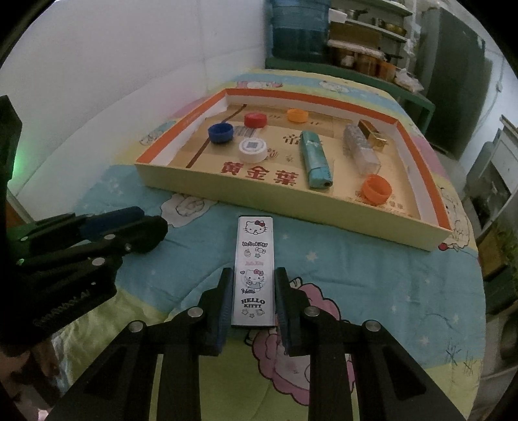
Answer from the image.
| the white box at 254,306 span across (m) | 0.024 |
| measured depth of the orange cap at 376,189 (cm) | 16.9 |
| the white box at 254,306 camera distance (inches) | 4.2 |
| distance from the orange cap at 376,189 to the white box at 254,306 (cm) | 15.7 |
